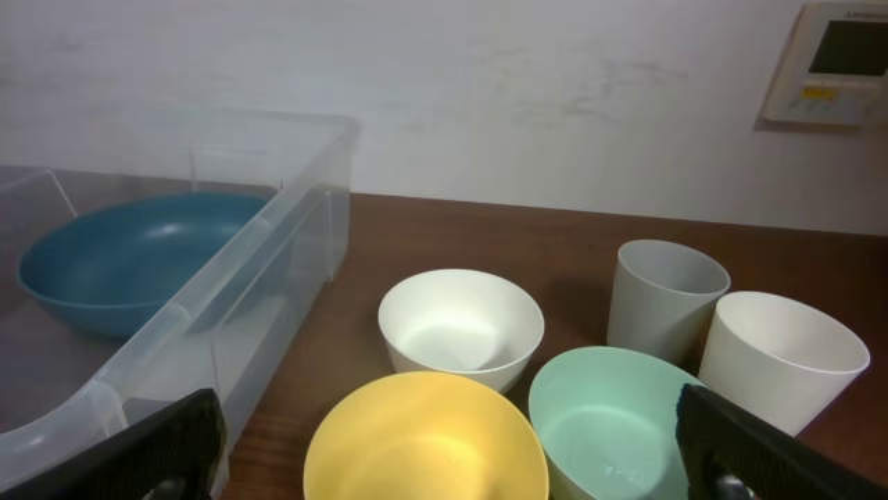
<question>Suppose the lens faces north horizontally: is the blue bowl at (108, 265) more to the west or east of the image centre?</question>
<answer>west</answer>
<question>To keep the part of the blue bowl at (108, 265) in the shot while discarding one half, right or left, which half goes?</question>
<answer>right</answer>
